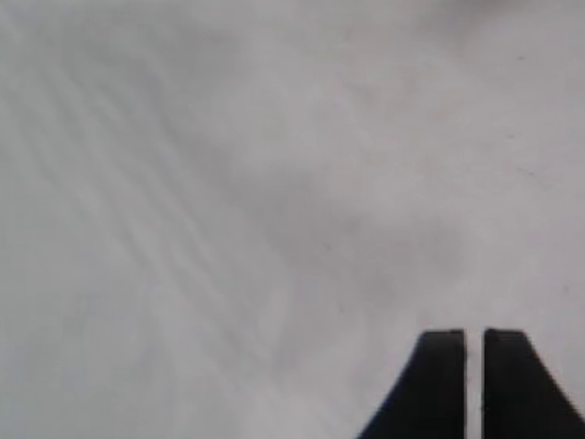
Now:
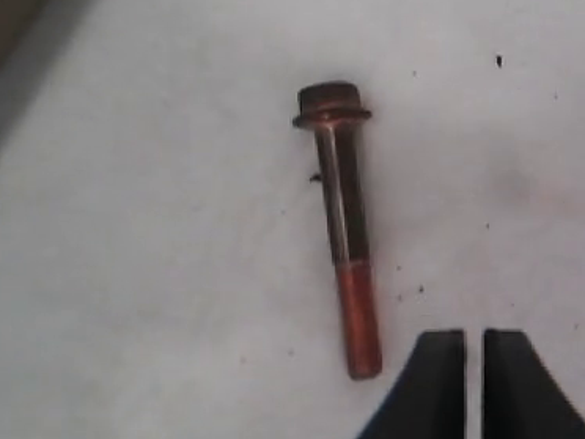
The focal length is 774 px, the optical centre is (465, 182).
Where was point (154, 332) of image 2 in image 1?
out of view
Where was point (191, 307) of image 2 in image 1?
out of view
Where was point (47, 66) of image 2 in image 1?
out of view
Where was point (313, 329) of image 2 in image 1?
out of view
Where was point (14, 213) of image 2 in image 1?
out of view
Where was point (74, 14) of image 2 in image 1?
out of view
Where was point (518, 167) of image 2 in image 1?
out of view
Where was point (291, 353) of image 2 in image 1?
out of view
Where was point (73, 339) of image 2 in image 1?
out of view
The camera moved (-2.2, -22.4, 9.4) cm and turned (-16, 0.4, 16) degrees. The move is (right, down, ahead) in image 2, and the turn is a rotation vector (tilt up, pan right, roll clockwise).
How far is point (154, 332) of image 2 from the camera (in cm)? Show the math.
Same point in image 1: out of view, so can't triangulate
Depth by eye ≈ 19.9 cm
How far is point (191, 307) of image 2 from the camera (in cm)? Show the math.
Same point in image 1: out of view, so can't triangulate
Depth by eye ≈ 20.2 cm
